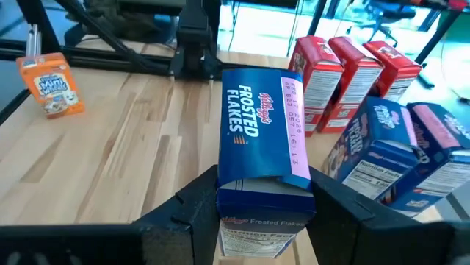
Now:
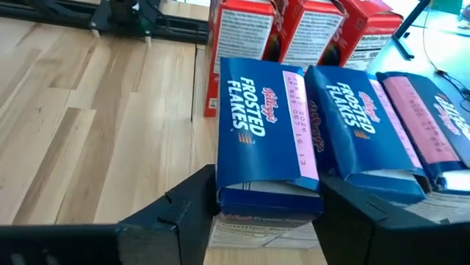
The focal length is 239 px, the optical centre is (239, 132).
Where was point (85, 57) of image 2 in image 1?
[167, 97]
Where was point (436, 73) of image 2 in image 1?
[459, 101]
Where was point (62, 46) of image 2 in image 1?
[149, 89]
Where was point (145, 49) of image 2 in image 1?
[209, 89]
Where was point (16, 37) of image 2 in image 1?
[118, 84]
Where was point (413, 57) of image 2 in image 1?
[433, 86]
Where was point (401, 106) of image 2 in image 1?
[425, 121]
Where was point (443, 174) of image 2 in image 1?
[452, 153]
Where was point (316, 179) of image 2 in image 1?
on the gripper
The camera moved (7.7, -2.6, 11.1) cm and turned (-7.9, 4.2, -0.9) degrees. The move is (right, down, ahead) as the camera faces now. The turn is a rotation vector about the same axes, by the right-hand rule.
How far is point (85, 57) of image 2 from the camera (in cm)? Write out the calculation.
Same point in image 1: (167, 97)
Lens distortion: small
Corrected for the turn = (167, 97) rotated by (7.9, -4.2, 0.9) degrees = (146, 60)
Disparity in x = 146 − 85 = 61 px
Pixels from centre = 146 − 239 = -93 px
Depth = (focal length × move right − pixels from centre × move ahead) ÷ disparity = (239 × 7.7 − (-93) × 11.1) ÷ 61 = (1840.3 − (-1032.3)) ÷ 61 = 2872.6 ÷ 61 = 47.1 cm
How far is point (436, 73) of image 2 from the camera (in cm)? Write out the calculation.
Same point in image 1: (459, 101)
Lens distortion: small
Corrected for the turn = (459, 101) rotated by (7.9, -4.2, 0.9) degrees = (434, 73)
Disparity in x = 434 − 436 = -2 px, too small to triangulate
Depth ≈ 249.5 cm
